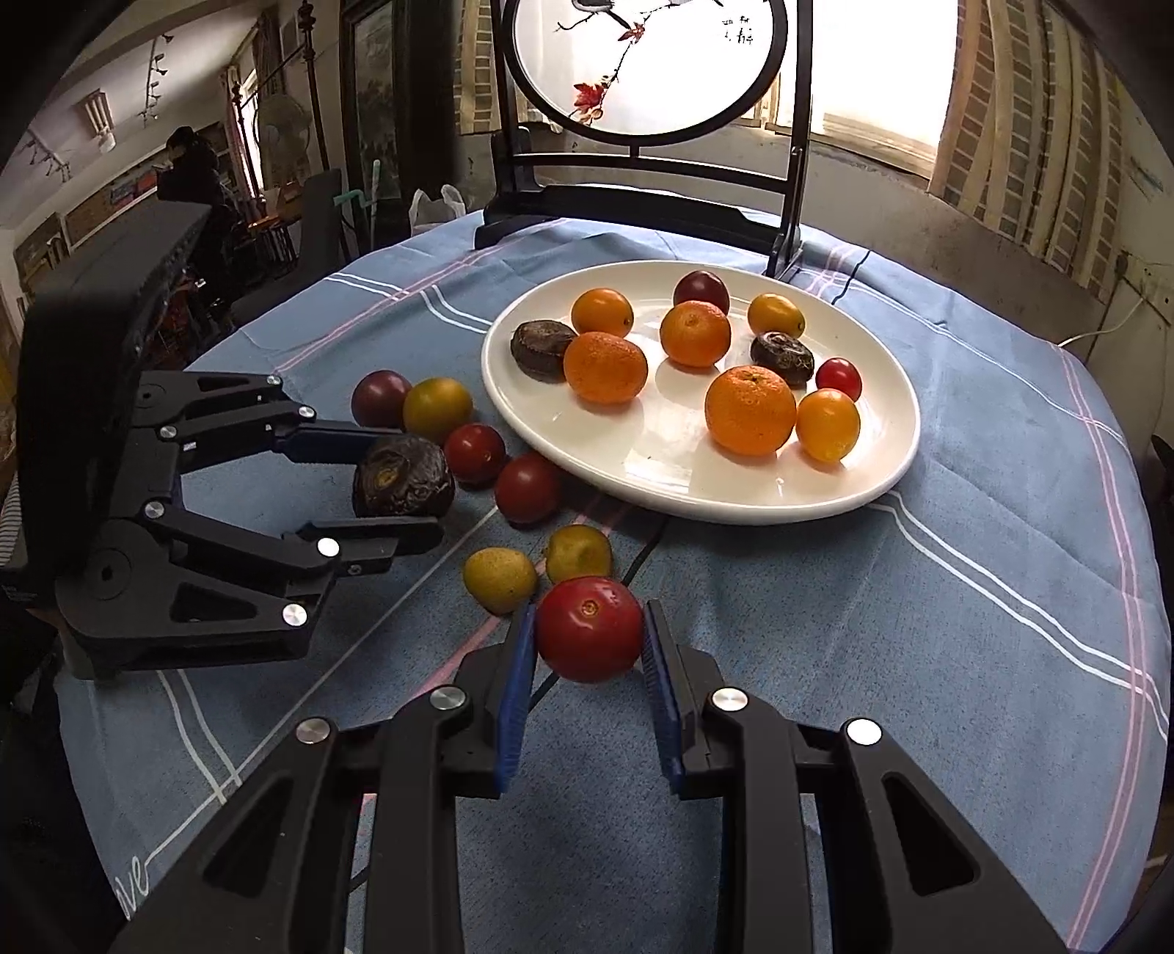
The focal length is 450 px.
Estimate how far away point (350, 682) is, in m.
0.152
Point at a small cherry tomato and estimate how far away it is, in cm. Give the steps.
Pixel: (475, 448)
Endpoints: (464, 424), (487, 483)
Apparent span = sqrt((487 - 464)**2 + (483 - 424)**2) = 63 px
Actual span ~ 3.1 cm
Distance = focal length * actual span / apparent span = 450 * 3.1 / 63 = 22.1 cm
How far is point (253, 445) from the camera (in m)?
0.145
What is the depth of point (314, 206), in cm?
145.1
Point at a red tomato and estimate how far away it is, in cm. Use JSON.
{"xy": [588, 624], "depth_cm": 11.0}
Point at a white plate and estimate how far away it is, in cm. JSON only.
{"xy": [650, 452], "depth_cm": 21.9}
